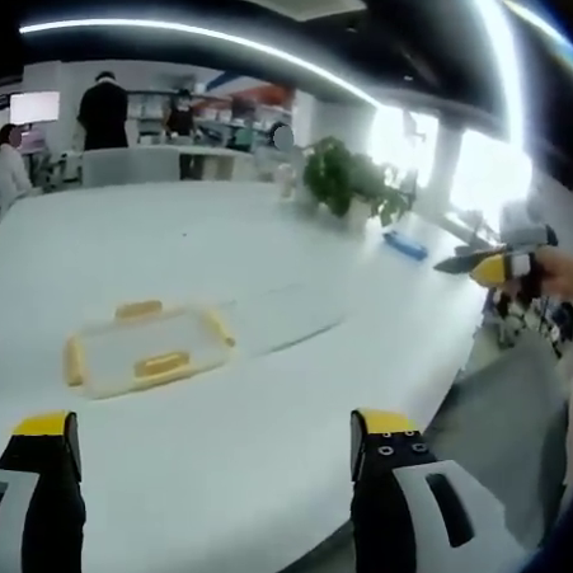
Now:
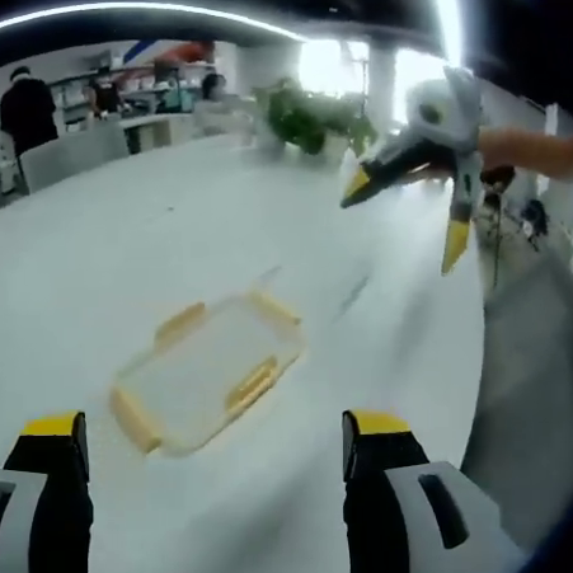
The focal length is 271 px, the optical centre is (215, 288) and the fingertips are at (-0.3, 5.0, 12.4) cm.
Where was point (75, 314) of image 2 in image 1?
[73, 287]
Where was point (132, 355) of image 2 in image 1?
[96, 322]
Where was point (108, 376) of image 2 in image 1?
[72, 331]
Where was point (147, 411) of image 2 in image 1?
[86, 363]
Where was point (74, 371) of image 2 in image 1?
[52, 322]
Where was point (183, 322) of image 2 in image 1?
[142, 312]
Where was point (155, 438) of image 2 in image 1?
[80, 380]
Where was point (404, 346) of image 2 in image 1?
[325, 389]
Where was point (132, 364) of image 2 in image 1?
[93, 329]
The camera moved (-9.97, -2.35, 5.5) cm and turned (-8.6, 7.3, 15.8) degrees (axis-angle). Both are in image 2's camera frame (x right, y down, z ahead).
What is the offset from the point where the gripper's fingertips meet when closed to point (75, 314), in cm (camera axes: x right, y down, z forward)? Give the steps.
Same point in image 1: (73, 287)
Lens distortion: too large to triangulate
Estimated depth ≈ 31.0 cm
Right of the camera ≈ -17.8 cm
Down from the camera ≈ 3.3 cm
From the fingertips = (right, down, depth) − fingertips = (-17.8, 3.3, 31.0) − (-0.3, 5.0, 12.4) = (-17.5, -1.7, 18.6) cm
Between the fingers? no
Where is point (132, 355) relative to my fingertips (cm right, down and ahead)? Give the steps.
Same point in image 1: (96, 322)
Lens distortion: too large to triangulate
Estimated depth ≈ 26.3 cm
Right of the camera ≈ -8.5 cm
Down from the camera ≈ 6.8 cm
From the fingertips = (right, down, depth) − fingertips = (-8.5, 6.8, 26.3) − (-0.3, 5.0, 12.4) = (-8.2, 1.8, 13.9) cm
Between the fingers? no
